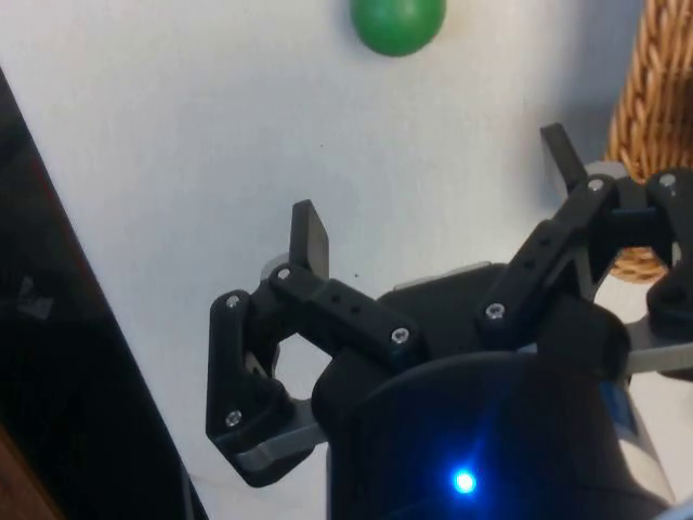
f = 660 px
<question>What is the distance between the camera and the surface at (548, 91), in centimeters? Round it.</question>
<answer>Its depth is about 35 cm.</answer>
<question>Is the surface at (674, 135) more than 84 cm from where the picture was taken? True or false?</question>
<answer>False</answer>
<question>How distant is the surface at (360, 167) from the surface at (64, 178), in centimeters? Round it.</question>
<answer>It's about 18 cm.</answer>
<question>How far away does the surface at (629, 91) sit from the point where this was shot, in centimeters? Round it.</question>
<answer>The camera is 28 cm from the surface at (629, 91).</answer>
